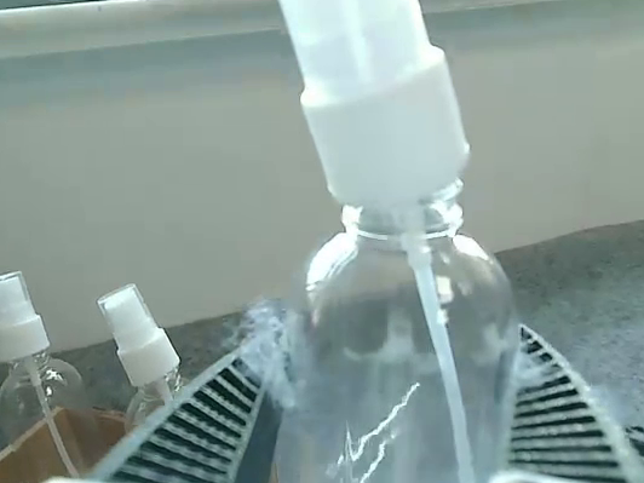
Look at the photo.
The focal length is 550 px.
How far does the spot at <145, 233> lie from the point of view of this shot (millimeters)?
about 460 millimeters
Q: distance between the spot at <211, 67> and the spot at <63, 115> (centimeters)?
about 11.6 centimeters
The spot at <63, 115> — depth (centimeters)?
about 41.1 centimeters
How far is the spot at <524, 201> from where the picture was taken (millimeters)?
about 558 millimeters
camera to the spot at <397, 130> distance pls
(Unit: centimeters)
about 7.8 centimeters
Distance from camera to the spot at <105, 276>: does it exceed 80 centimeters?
no
